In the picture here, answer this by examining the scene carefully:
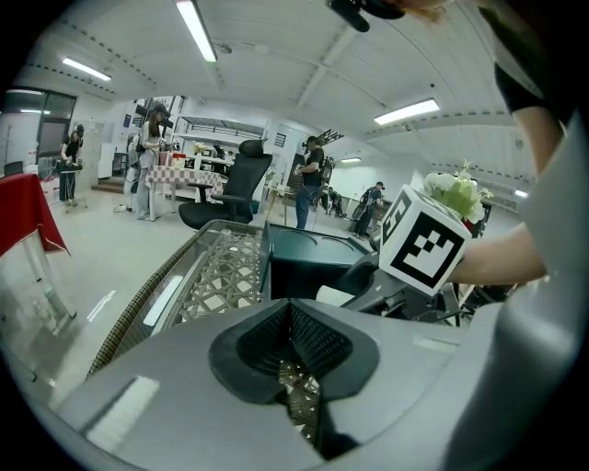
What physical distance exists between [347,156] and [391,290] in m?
5.949

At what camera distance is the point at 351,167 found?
4991 millimetres

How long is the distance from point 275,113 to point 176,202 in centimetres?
294.9

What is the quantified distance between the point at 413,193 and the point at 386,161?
506.1 cm

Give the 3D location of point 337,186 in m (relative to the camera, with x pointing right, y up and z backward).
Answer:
(2.009, 1.983, -5.648)

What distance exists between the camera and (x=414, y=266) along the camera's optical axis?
3.57 inches

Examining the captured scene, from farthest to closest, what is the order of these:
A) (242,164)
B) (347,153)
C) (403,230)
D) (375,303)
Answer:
(347,153) → (242,164) → (375,303) → (403,230)

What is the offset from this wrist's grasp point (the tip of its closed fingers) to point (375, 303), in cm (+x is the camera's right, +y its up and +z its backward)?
(8.2, -2.1, -1.4)

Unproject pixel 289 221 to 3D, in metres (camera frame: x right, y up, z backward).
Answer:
(-0.025, 0.251, -3.127)

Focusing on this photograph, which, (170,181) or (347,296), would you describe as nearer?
(347,296)

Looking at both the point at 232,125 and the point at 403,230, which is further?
the point at 232,125

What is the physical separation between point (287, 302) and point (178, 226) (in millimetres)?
2110

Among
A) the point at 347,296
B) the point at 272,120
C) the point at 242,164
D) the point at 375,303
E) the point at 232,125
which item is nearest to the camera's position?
the point at 375,303

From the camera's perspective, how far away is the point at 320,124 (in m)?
2.897

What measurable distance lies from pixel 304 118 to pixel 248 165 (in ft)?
9.107

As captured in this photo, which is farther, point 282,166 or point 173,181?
point 282,166

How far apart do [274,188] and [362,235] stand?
9.848ft

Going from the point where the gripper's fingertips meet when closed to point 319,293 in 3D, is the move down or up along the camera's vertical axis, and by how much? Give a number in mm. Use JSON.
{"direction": "down", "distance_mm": 41}

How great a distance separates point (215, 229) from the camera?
1.280ft

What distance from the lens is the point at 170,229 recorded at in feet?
4.751

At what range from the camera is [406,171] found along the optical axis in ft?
9.901

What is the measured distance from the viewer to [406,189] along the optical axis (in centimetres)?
11.3

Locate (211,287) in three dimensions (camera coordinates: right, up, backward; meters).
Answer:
(-0.132, -0.093, -0.205)

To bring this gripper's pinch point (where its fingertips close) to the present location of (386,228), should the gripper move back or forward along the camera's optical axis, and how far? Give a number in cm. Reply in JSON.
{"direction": "forward", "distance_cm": 2.2}

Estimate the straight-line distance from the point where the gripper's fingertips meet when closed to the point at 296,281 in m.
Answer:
0.120

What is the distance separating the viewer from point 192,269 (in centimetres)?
22.5

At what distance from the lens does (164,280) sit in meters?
0.169
